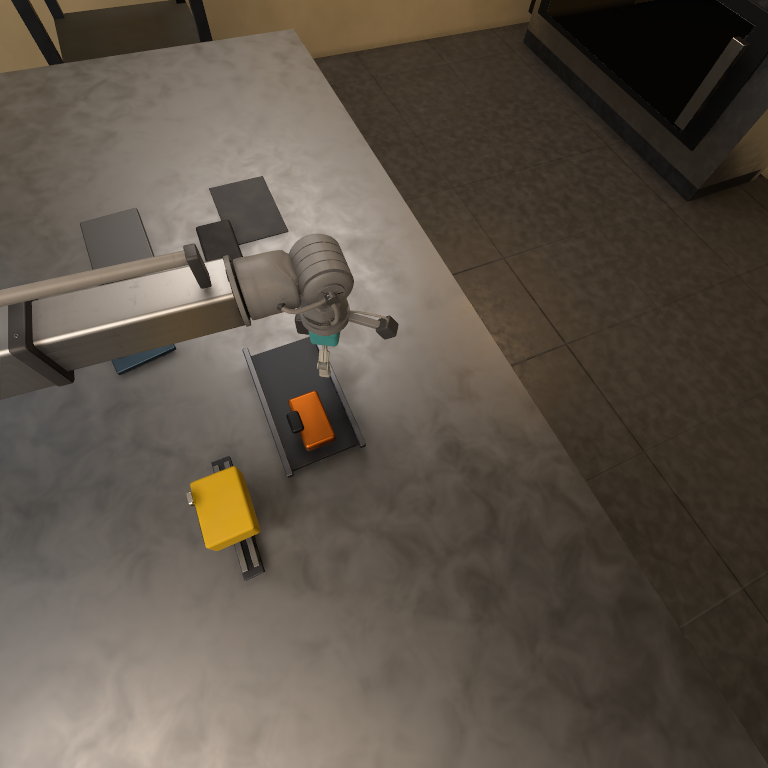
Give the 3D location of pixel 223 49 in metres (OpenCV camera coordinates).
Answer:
(-0.442, -0.920, 1.145)

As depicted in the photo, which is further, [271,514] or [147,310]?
[271,514]

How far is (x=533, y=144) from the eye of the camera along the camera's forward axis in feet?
7.556

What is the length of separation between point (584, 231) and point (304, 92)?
1.516 meters

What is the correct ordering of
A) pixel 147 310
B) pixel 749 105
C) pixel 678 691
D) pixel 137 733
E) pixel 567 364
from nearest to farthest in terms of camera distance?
1. pixel 147 310
2. pixel 137 733
3. pixel 678 691
4. pixel 567 364
5. pixel 749 105

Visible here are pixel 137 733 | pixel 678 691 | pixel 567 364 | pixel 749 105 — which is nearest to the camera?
pixel 137 733

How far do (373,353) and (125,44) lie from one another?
165.1cm

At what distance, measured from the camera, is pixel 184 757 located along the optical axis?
19.41 inches

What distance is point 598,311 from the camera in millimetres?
1817

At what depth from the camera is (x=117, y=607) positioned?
1.822 ft

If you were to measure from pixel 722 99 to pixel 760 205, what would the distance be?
702mm

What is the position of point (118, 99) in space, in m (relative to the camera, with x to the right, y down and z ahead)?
(-0.652, -0.698, 1.022)

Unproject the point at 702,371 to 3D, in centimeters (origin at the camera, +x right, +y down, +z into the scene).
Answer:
(131.1, -5.1, 171.4)

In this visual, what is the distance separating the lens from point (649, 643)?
0.576m

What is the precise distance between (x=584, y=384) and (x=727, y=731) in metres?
1.250

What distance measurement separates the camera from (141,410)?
677 millimetres

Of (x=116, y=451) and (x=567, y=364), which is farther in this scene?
(x=567, y=364)

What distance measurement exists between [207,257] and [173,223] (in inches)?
5.28

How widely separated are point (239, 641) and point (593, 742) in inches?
18.43

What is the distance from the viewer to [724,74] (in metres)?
1.727

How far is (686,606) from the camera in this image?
131.9cm

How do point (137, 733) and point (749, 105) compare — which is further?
point (749, 105)

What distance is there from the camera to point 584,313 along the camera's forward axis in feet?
5.931
